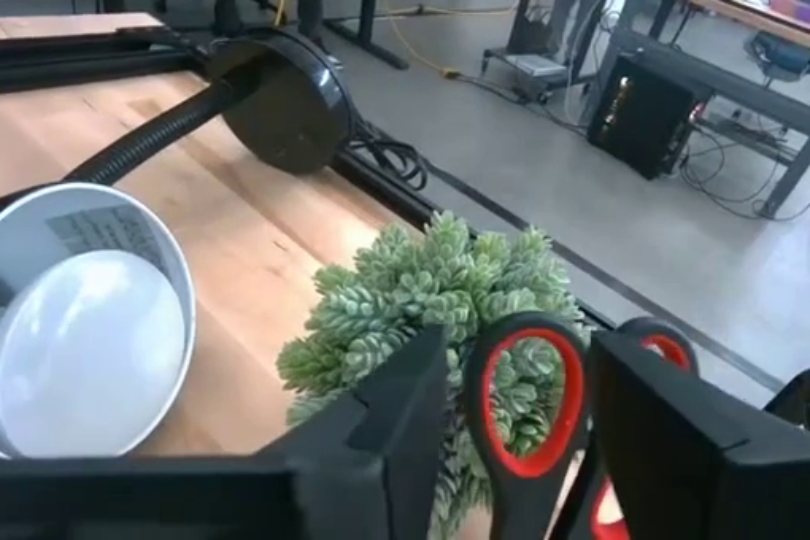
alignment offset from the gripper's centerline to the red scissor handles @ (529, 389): right 0.010 m; down 0.060 m
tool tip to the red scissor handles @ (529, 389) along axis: 0.068 m
